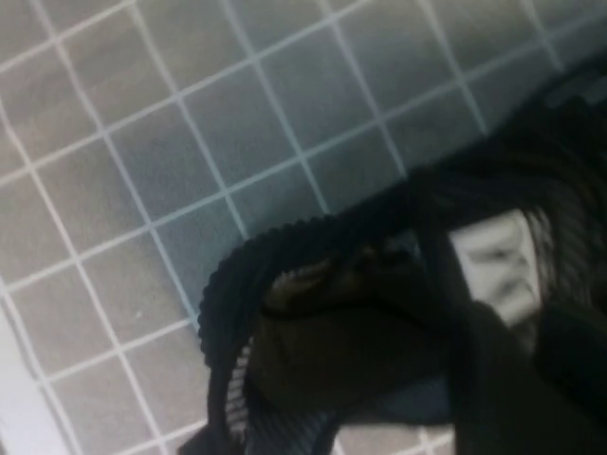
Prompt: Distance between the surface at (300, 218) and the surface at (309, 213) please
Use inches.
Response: Best guess: 0.2in.

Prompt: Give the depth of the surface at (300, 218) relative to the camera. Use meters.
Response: Around 0.265m.

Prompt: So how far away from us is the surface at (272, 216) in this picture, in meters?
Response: I'd say 0.267m.

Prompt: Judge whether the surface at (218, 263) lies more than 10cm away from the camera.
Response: Yes.

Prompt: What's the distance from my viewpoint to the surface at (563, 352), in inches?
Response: Roughly 4.3in.

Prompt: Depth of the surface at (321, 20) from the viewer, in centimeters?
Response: 26.0cm or so.

